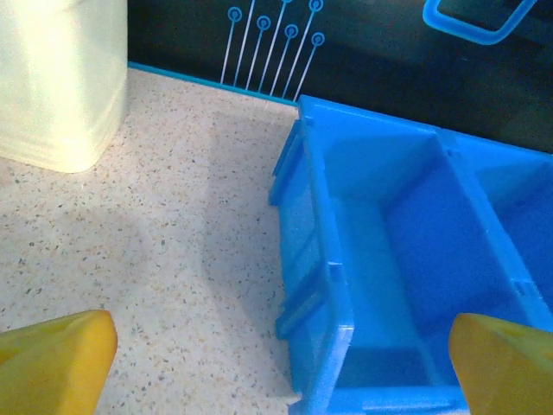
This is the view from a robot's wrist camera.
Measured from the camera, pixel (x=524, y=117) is 21.7 inches away.
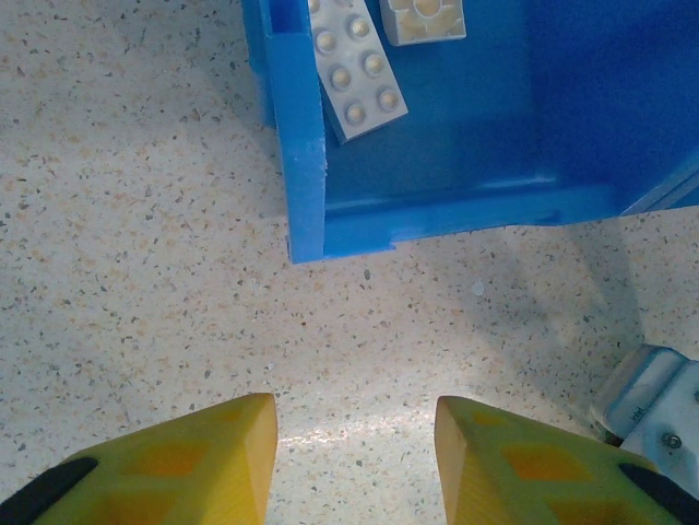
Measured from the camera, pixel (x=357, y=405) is 9.1 inches away.
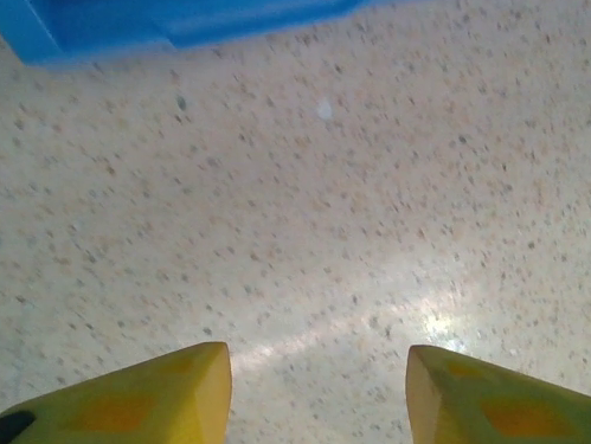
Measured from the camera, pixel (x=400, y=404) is 9.9 inches away.
